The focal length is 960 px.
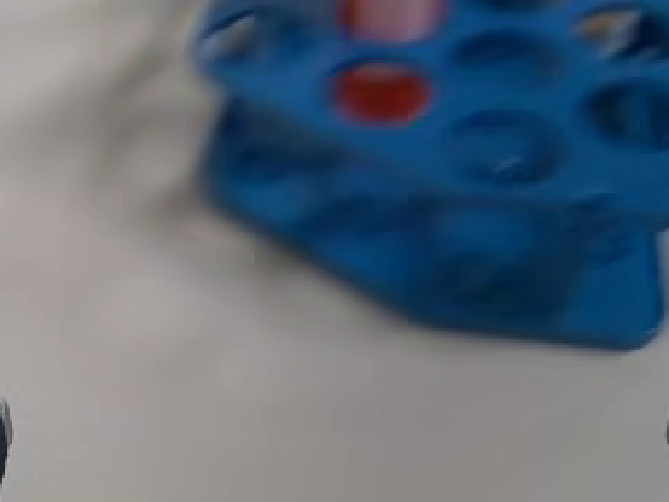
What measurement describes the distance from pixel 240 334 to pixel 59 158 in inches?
3.49

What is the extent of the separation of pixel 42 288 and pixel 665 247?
16.7 cm

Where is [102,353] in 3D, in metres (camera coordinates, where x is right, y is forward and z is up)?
(-0.058, 0.231, -0.025)

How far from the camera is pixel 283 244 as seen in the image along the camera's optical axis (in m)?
0.262

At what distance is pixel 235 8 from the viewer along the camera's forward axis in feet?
0.861

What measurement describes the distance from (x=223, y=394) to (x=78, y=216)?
3.01 inches

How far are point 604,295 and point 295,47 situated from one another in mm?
104

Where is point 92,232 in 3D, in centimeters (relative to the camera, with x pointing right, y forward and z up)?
(-6.7, 26.2, 0.5)

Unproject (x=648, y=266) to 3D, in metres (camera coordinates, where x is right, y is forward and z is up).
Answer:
(0.082, 0.258, -0.005)

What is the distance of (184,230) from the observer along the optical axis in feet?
0.866

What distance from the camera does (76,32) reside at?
0.329 meters

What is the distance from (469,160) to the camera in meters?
0.230

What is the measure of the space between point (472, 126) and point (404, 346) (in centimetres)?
5.6

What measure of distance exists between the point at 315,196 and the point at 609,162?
0.272 feet

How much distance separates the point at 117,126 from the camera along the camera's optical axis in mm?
295

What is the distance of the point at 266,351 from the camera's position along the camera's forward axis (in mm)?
234

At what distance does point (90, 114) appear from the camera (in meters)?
0.298

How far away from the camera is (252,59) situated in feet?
0.855
